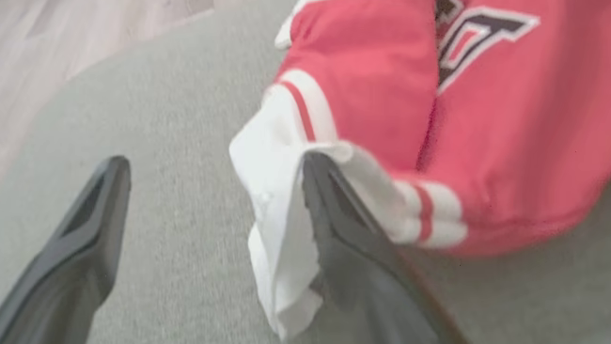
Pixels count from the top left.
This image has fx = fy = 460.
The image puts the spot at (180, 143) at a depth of 27 cm.
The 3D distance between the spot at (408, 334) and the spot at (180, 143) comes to 22 cm.
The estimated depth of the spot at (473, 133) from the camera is 17 cm.
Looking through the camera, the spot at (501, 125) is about 16 cm away.
